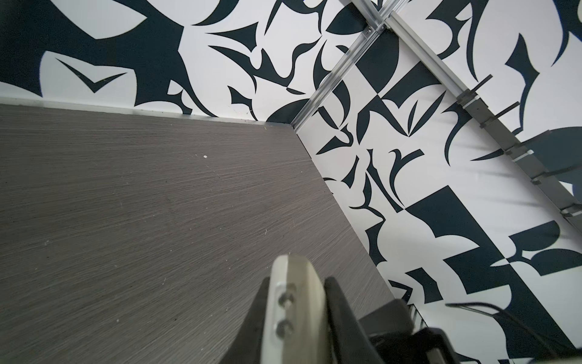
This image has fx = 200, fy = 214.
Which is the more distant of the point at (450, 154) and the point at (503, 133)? the point at (450, 154)
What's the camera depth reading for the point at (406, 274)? 65.9 cm
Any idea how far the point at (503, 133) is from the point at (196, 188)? 68.5 cm
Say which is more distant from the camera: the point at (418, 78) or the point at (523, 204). the point at (418, 78)
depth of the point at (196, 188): 40.9 cm
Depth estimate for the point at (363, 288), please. 55.6 cm
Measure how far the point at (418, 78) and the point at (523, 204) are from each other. 38.9 cm
